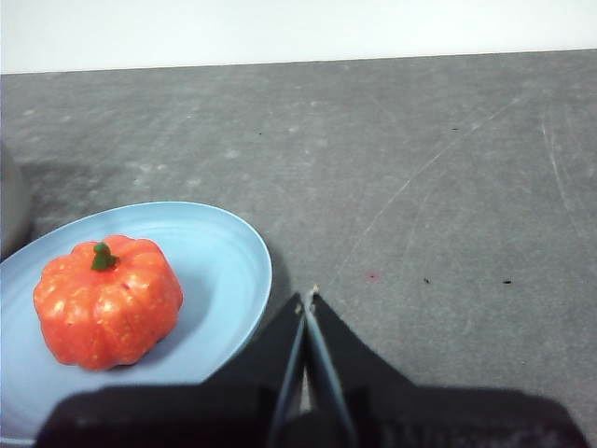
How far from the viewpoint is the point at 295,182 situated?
410mm

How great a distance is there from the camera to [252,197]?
1.292 ft

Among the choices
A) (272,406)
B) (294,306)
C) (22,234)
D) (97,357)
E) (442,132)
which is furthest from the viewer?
(442,132)

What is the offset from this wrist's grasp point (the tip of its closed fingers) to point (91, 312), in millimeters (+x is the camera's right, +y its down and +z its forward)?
(-112, 21, 87)

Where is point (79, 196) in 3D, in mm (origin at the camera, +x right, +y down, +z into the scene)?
(-222, -26, 414)

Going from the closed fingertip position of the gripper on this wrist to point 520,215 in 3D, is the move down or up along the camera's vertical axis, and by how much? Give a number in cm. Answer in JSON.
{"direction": "up", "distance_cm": 3.2}

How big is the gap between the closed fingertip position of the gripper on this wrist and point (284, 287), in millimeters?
166

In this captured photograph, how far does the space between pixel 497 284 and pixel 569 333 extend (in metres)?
0.050

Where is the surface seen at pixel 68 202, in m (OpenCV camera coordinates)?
(-0.229, -0.020, 0.408)

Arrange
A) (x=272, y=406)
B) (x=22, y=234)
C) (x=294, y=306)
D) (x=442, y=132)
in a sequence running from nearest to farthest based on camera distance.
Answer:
(x=272, y=406), (x=294, y=306), (x=22, y=234), (x=442, y=132)

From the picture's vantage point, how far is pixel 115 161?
0.469 metres

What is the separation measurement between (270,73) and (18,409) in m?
0.585

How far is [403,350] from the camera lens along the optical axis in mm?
249

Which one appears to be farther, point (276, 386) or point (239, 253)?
point (239, 253)

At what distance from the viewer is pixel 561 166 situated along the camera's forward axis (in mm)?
395

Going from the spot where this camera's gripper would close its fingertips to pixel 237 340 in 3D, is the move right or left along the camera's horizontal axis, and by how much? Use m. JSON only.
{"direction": "left", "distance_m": 0.041}

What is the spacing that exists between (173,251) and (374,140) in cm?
25.3

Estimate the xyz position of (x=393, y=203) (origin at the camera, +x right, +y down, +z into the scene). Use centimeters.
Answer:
(7.6, -1.6, 36.8)

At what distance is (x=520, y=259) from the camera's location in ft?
0.988

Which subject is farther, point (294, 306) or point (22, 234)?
point (22, 234)

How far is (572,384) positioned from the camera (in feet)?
0.735

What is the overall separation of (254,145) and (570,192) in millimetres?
316

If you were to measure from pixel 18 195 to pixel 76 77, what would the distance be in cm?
51.7

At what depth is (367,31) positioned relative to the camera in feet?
2.281

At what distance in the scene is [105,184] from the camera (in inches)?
17.00

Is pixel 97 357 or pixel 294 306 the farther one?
pixel 97 357

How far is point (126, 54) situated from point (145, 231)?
0.548m
